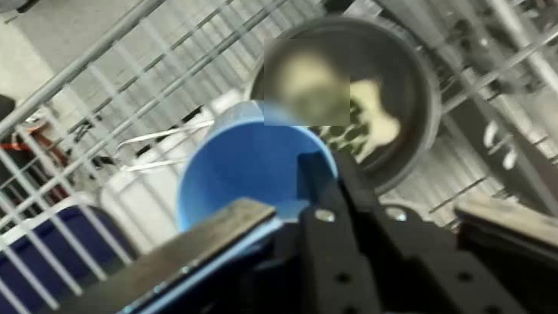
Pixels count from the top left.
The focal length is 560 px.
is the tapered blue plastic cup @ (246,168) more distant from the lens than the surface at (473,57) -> nope
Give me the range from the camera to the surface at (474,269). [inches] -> 4.1
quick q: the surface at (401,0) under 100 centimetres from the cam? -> yep
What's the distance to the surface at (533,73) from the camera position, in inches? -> 30.2
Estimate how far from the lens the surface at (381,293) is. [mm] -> 121
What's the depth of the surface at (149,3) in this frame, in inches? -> 12.3
